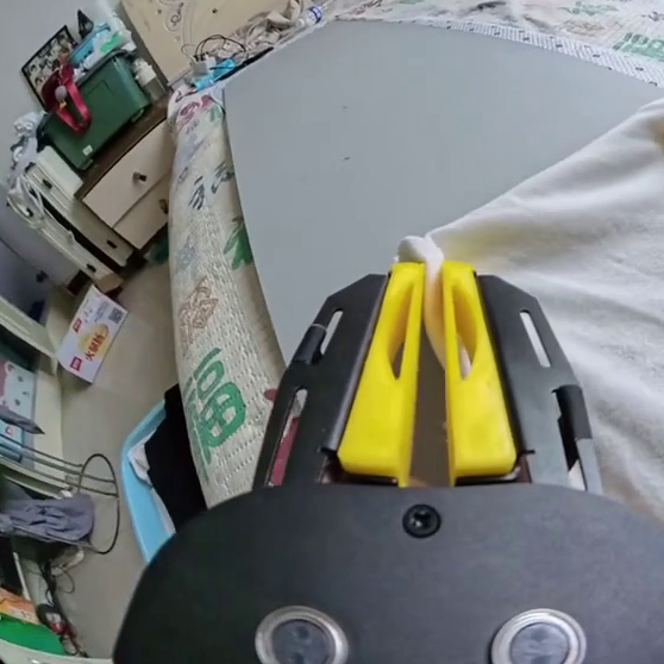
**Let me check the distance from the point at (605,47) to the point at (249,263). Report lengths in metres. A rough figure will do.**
0.68 metres

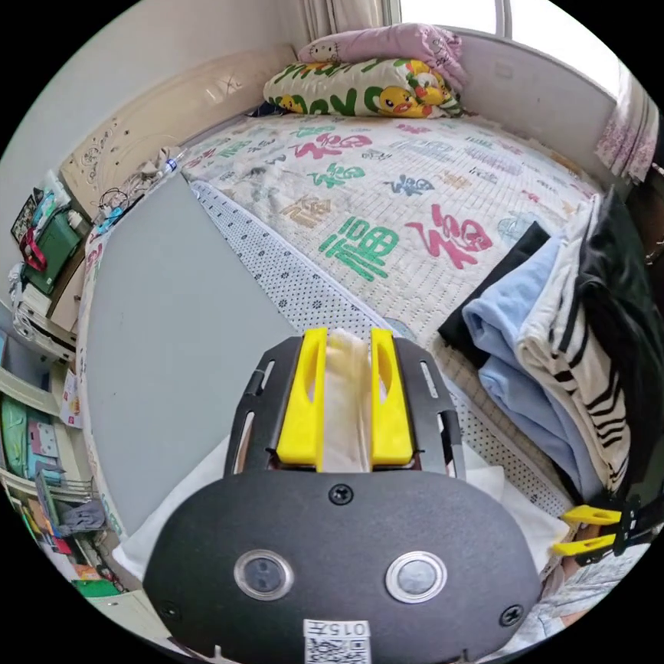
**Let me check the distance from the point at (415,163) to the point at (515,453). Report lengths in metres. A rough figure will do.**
0.68 metres

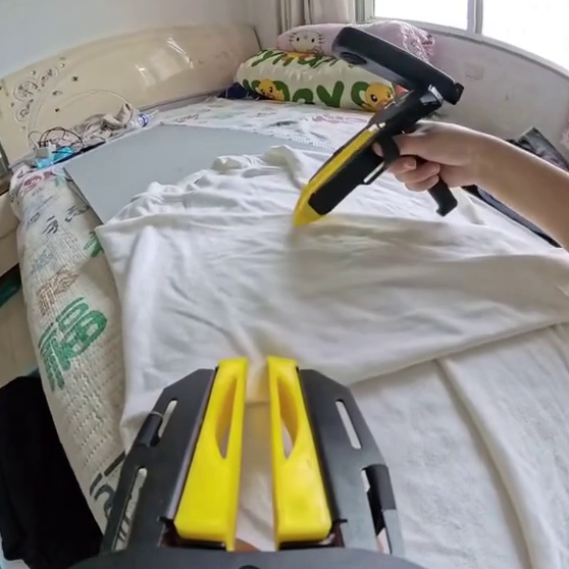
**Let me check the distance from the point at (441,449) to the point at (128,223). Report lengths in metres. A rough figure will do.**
0.50 metres

